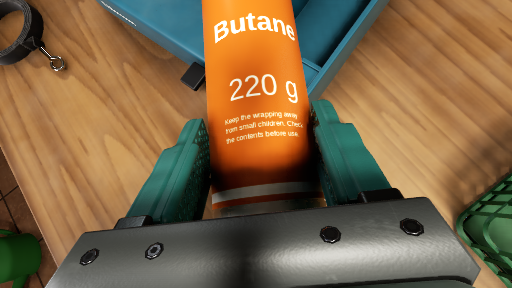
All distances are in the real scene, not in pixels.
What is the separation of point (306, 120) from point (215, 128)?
0.05 metres

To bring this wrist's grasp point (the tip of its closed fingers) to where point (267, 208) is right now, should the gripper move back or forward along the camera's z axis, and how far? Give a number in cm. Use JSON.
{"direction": "back", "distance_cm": 3.8}

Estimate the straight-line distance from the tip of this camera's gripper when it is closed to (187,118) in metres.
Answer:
0.20

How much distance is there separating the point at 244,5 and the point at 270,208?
0.11 meters

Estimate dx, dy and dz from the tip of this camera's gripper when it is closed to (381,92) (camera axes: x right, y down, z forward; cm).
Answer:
(14.7, -5.3, 15.1)

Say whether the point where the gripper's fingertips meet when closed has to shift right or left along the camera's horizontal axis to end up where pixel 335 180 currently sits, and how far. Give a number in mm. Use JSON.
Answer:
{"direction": "right", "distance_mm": 25}

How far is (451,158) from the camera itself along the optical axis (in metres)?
0.28

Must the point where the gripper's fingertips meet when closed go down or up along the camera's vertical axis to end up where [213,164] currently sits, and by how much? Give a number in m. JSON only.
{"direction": "down", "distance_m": 0.019}

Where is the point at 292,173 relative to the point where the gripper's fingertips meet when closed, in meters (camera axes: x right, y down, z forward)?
(0.015, 0.022, -0.032)

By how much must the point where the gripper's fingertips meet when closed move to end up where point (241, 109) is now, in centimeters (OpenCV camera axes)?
(-1.0, -0.9, -2.3)

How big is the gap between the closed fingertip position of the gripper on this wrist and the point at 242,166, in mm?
37

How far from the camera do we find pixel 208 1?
16.2 cm

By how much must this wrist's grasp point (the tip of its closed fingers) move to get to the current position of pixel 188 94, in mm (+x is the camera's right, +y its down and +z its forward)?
(-92, -58, 188)

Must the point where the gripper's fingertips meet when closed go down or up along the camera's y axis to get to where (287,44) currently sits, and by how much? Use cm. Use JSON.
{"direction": "up", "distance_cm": 4.9}

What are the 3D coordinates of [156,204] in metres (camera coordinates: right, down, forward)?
(-0.036, 0.022, 0.092)

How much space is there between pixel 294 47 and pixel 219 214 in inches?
4.11

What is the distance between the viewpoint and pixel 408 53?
12.13 inches

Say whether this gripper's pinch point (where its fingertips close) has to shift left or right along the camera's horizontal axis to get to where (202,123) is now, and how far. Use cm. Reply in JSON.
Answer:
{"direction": "left", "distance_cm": 3.3}

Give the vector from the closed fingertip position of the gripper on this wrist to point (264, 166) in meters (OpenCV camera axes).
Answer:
(0.002, 0.019, -0.033)

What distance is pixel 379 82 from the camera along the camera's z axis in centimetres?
30.7
